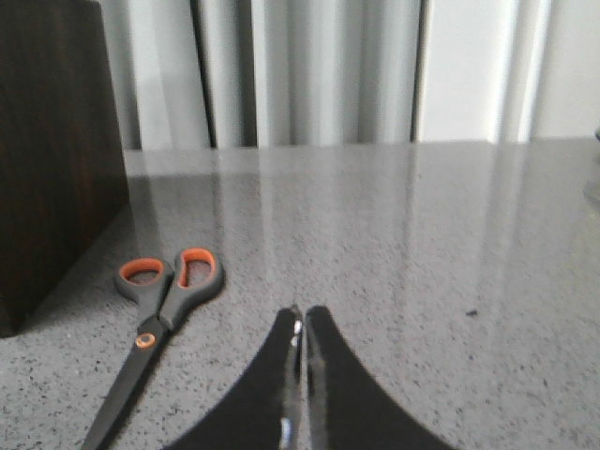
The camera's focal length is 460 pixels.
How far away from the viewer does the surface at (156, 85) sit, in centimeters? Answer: 70.1 centimeters.
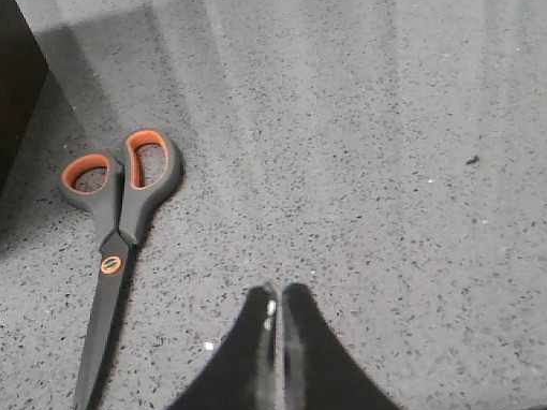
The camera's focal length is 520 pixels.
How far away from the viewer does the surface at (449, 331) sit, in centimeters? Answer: 22.2 centimeters.
